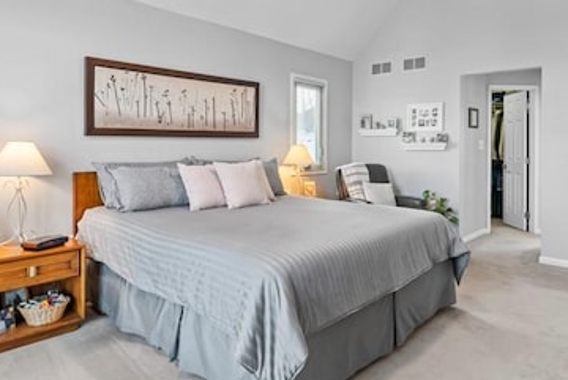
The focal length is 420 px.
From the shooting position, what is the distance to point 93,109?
10.8 feet

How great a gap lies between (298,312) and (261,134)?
308 centimetres

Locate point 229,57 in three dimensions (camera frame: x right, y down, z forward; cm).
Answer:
(-57, -140, 426)

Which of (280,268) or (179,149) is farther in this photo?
(179,149)

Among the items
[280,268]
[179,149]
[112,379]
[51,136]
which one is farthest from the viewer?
[179,149]

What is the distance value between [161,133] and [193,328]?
79.9 inches

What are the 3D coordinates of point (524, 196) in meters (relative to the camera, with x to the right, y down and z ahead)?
(3.45, 0.06, 6.07)

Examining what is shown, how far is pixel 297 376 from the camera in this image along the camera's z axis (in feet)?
6.07

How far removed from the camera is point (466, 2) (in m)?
4.69

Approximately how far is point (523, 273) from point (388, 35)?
3265 millimetres

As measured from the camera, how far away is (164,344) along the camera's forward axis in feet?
8.11

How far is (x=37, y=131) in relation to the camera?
301 centimetres

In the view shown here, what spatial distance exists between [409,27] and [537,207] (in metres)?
3.03

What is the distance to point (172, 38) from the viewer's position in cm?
374

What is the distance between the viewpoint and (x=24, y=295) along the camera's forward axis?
9.28ft

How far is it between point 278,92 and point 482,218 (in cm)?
321

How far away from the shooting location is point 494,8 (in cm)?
449

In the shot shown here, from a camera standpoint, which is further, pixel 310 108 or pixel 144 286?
pixel 310 108

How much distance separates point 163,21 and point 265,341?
3020 mm

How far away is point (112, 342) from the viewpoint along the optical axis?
268 centimetres

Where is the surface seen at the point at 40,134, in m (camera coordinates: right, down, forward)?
(-1.79, -0.42, 3.03)

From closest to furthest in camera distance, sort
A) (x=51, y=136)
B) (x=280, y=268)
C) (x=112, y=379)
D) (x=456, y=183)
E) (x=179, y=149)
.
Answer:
(x=280, y=268)
(x=112, y=379)
(x=51, y=136)
(x=179, y=149)
(x=456, y=183)
